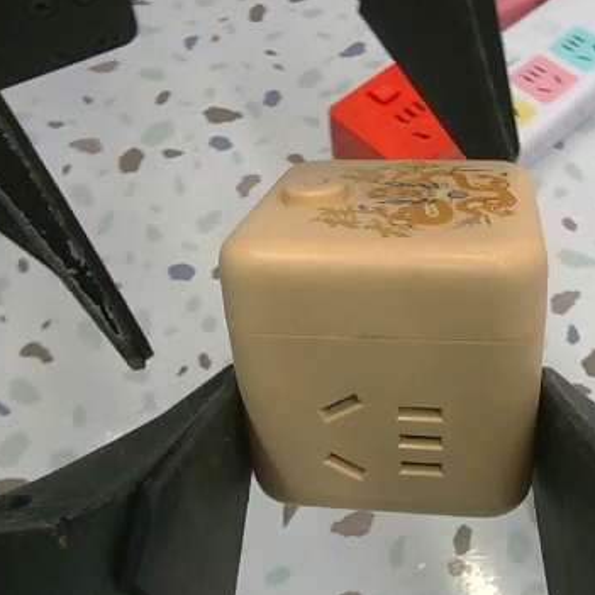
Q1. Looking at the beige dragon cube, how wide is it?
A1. About 0.053 meters across.

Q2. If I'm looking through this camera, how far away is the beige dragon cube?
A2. Roughly 0.106 meters.

